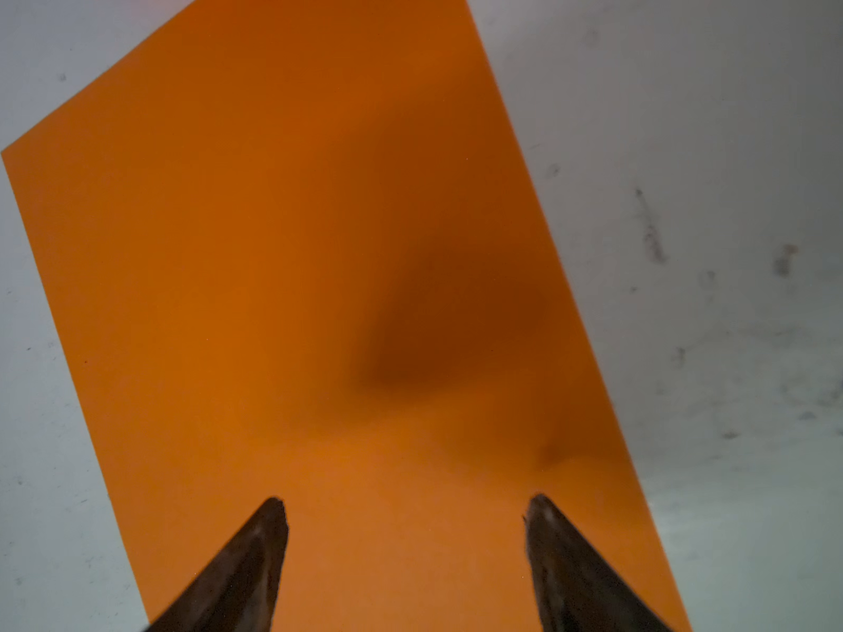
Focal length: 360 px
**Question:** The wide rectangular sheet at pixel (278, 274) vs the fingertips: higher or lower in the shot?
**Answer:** higher

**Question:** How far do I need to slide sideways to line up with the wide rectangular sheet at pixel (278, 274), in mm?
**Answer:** 47 to the left

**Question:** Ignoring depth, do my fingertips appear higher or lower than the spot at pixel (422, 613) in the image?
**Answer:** higher

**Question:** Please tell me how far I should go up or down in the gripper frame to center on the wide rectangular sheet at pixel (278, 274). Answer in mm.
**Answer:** 40 up

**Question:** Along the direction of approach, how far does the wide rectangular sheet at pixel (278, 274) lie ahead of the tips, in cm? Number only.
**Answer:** 6.1

